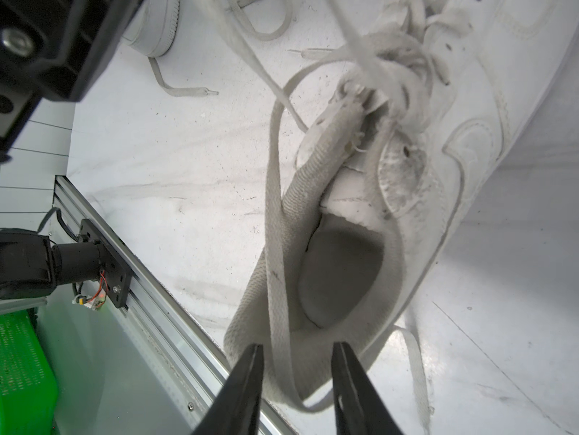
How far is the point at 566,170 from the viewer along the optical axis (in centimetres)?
13.0

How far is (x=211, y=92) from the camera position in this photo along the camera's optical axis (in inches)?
11.58

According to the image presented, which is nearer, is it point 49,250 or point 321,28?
point 321,28

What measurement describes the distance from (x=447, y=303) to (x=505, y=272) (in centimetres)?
3.8

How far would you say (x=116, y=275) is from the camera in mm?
412

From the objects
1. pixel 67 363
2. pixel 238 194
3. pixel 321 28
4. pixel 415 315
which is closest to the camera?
pixel 415 315

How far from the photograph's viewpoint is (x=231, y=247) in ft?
0.908

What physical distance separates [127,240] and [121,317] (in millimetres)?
124

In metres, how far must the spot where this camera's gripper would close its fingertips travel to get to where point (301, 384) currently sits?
0.014

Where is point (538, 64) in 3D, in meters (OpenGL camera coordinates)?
(0.114, 0.065, -0.107)

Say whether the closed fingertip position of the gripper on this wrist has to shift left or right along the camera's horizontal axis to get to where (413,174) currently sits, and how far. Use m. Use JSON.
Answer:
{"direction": "right", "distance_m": 0.040}

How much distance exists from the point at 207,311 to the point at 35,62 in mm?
271

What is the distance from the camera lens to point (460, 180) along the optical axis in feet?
0.343

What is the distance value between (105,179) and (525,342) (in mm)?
587

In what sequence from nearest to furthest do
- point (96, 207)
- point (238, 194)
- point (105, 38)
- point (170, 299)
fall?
point (105, 38), point (238, 194), point (170, 299), point (96, 207)

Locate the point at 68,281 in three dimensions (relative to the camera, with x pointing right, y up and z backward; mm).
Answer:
(-359, -97, -407)

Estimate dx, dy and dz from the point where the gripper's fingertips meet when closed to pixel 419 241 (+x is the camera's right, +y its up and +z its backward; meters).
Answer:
(0.047, 0.042, 0.003)

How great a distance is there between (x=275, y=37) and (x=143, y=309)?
1.302 feet

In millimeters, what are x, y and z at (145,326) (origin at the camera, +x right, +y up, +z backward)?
(-220, -156, -378)

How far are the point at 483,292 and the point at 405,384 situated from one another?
83mm

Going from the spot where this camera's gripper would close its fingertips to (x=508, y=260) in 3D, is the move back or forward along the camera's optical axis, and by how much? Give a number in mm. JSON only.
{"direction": "forward", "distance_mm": 49}

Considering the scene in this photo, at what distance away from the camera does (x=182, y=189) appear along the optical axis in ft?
1.073

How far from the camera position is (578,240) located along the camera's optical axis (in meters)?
0.128

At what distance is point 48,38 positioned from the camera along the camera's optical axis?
0.071 metres

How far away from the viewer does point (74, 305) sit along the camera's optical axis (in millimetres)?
539

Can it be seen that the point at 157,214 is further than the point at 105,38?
Yes

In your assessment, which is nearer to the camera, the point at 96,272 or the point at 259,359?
the point at 259,359
